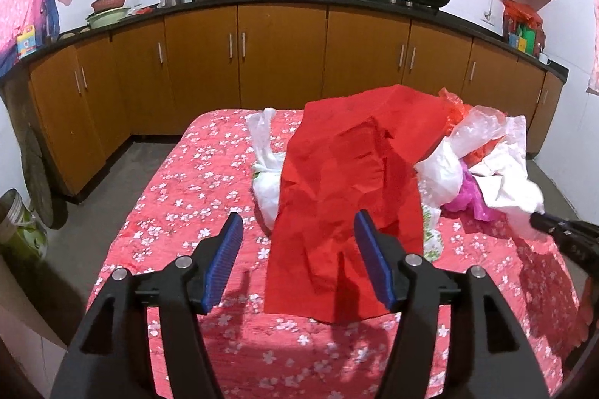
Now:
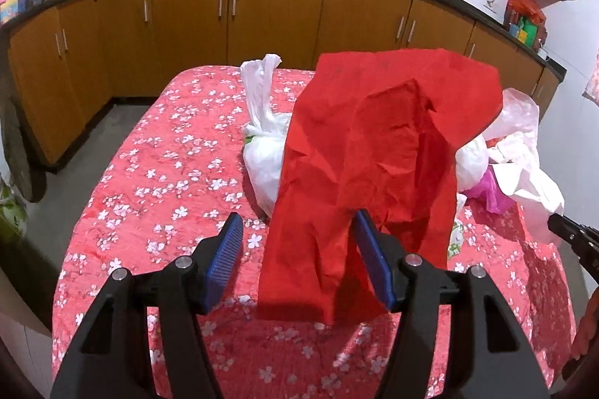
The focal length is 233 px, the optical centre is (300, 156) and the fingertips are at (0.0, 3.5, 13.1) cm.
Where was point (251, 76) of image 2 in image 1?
[255, 125]
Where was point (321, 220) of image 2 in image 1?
[309, 232]
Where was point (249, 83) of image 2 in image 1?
[253, 131]
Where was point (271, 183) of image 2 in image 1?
[273, 207]
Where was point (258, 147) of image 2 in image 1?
[263, 180]
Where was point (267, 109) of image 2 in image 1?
[269, 151]
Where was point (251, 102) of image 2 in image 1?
[256, 146]
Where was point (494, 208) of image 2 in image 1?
[481, 215]
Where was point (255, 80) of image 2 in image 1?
[258, 128]
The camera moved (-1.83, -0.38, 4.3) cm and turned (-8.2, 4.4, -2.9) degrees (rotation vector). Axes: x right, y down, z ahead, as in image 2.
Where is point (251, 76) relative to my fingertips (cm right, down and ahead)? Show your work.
Same point in image 1: (255, 125)
Lens distortion: too large to triangulate
Depth by eye ≈ 13.8 cm
Right of the camera ≈ -3.0 cm
Down from the camera ≈ -5.1 cm
From the fingertips = (right, down, depth) - fingertips = (-3.0, -5.1, 13.8) - (0.0, 3.5, 13.1) = (-3.0, -8.6, 0.7) cm
Would closing now pinch that exact spot? no
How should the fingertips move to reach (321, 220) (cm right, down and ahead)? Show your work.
Same point in image 1: (309, 232)
Lens distortion: small
With the camera's turn undone = (309, 232) rotated by (8.2, -4.4, 2.9) degrees = (288, 196)
Disparity in x = 288 - 321 = -33 px
Pixels from centre = 288 - 300 = -12 px
Depth = (focal length * move right - pixels from centre * move ahead) / disparity = (233 * (-1.83) - (-12) * 4.3) / (-33) = (-426.39 - (-51.6)) / (-33) = -374.79 / (-33) = 11.4 cm
Right of the camera = (x - centre x) * depth / focal length = (321 - 300) * 11.4 / 233 = 1.0 cm
Down from the camera = (y - centre y) * depth / focal length = (220 - 156) * 11.4 / 233 = 3.1 cm
From the fingertips = (right, down, depth) - fingertips = (1.0, 3.1, 11.4) - (0.0, 3.5, 13.1) = (1.0, -0.4, -1.7) cm
Would closing now pinch that exact spot? yes
